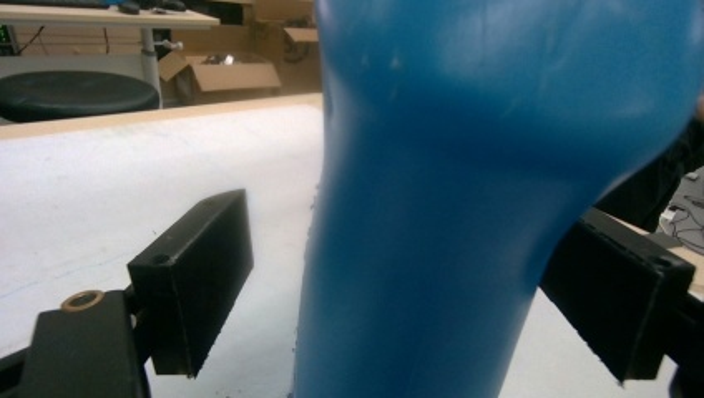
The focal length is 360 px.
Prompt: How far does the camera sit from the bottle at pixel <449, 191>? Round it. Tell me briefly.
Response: Close to 4 cm.

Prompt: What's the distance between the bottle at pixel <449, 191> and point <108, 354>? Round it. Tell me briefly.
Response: Close to 5 cm.

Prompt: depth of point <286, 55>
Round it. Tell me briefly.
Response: Somewhere near 264 cm.

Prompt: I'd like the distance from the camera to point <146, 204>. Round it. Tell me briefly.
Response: Maybe 25 cm.

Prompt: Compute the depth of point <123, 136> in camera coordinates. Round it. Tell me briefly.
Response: The camera is 34 cm from point <123, 136>.

